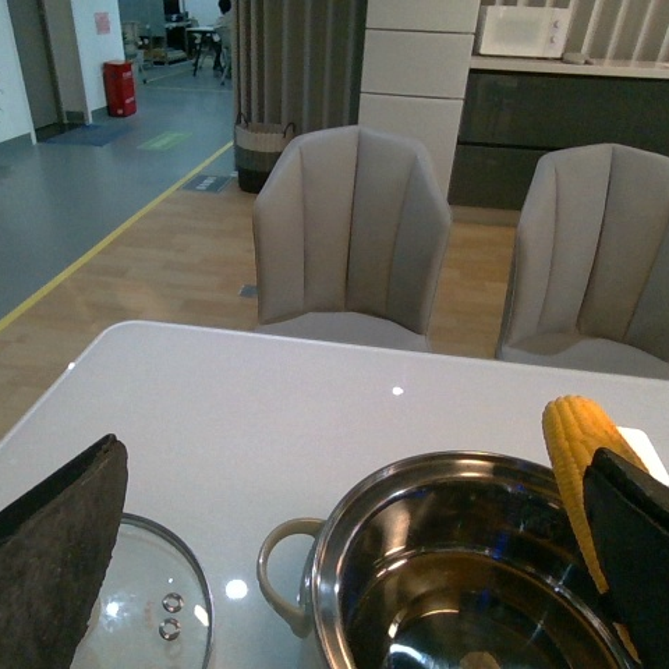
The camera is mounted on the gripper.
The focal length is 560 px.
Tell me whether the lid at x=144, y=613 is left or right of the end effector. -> Left.
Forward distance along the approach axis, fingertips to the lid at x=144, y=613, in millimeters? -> 207 mm.
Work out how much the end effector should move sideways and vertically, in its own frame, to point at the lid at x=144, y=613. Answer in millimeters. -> 139 mm left and 353 mm down.
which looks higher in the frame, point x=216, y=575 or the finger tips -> The finger tips.
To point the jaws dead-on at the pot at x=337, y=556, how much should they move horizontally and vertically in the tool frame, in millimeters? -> 14 mm right and 228 mm down.
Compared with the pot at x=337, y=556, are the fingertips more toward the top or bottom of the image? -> Top.
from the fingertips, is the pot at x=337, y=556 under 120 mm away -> No.
